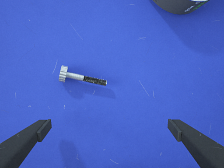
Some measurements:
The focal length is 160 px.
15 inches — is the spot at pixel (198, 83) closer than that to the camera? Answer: Yes
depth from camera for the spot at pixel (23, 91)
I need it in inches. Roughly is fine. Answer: Approx. 5 inches
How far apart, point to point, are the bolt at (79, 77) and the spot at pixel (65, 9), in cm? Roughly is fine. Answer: Approx. 7 centimeters
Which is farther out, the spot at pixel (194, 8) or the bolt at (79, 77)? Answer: The spot at pixel (194, 8)
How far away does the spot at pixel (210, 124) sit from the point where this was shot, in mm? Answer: Approx. 186 millimeters
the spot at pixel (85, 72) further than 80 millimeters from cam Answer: Yes
